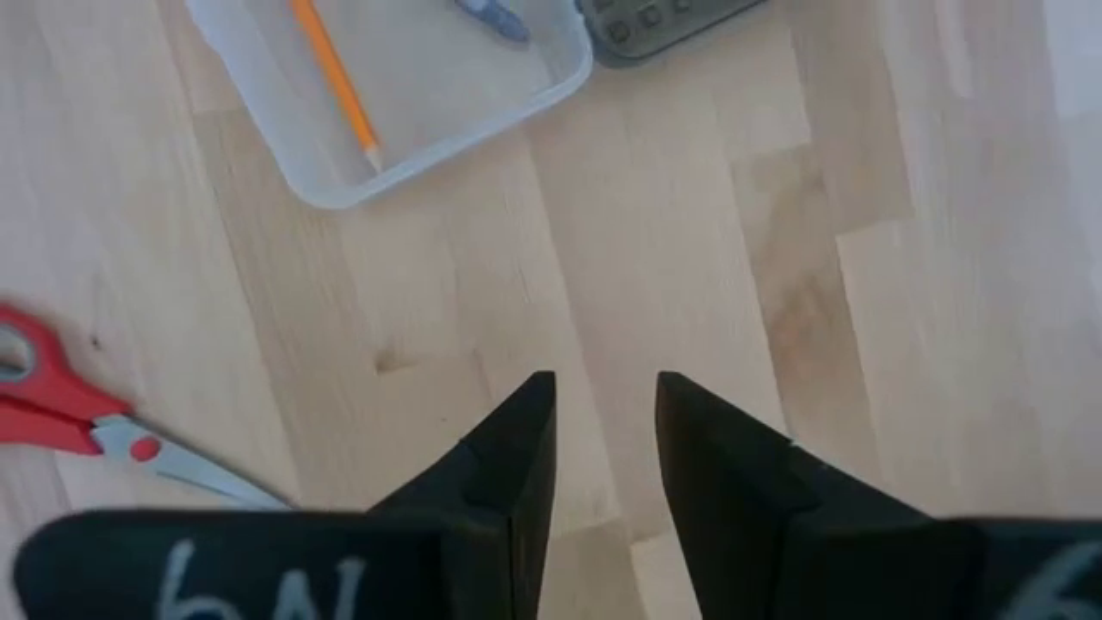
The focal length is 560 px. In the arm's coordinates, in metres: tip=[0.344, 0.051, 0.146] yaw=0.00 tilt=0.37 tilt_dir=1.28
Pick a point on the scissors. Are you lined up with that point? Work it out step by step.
Scissors: at (62, 415)
Spot straight below the gripper: (538, 349)
Error right in the picture ≈ -0.200 m
Error up in the picture ≈ -0.025 m
Picture right, in the arm's axes = (cos(yaw), sin(yaw)) = (cos(0.00), sin(0.00)) = (1.000, 0.000)
Picture up, in the arm's axes = (-sin(yaw), cos(yaw)) = (0.000, 1.000)
Move = error right × picture right + error up × picture up = -0.200 × (1.000, 0.000) + (-0.025) × (0.000, 1.000) = (-0.200, -0.025) m
Target = tip + move = (0.344, 0.051) + (-0.200, -0.025) = (0.144, 0.026) m
Distance to move = √((-0.200)² + (-0.025)²) = 0.202 m
Lined up (within 0.02 m)? 0.202 ≥ 0.02, so no
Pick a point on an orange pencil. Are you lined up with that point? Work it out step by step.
Orange pencil: at (350, 97)
Spot straight below the gripper: (538, 349)
Error right in the picture ≈ -0.084 m
Error up in the picture ≈ 0.114 m
Picture right, in the arm's axes = (cos(yaw), sin(yaw)) = (cos(0.00), sin(0.00)) = (1.000, 0.000)
Picture up, in the arm's axes = (-sin(yaw), cos(yaw)) = (0.000, 1.000)
Move = error right × picture right + error up × picture up = -0.084 × (1.000, 0.000) + 0.114 × (0.000, 1.000) = (-0.084, 0.114) m
Target = tip + move = (0.344, 0.051) + (-0.084, 0.114) = (0.260, 0.165) m
Distance to move = √((-0.084)² + 0.114²) = 0.142 m
Lined up (within 0.02 m)? 0.142 ≥ 0.02, so no
